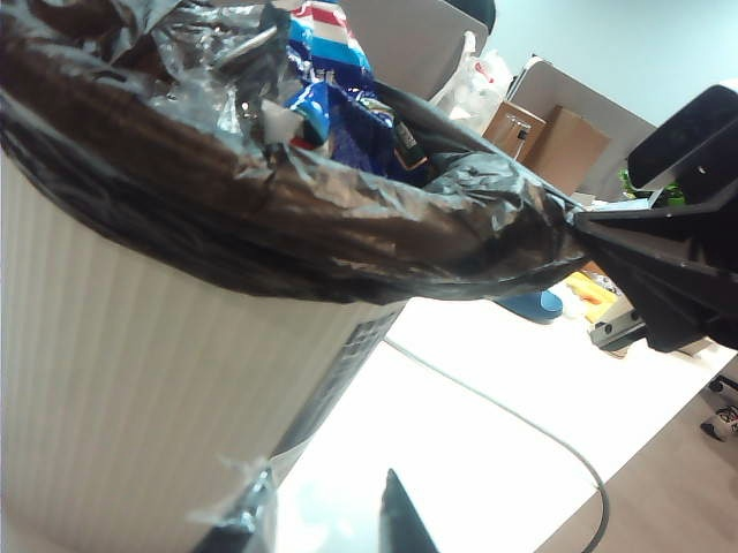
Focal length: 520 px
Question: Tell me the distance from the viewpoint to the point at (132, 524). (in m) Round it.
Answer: ~0.26 m

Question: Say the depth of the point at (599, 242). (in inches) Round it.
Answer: ~9 in

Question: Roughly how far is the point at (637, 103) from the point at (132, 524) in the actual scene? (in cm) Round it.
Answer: ~501 cm

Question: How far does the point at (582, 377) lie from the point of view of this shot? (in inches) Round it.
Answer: ~30 in

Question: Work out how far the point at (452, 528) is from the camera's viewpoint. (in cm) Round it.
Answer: ~42 cm

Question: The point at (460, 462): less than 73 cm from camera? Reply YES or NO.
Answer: YES

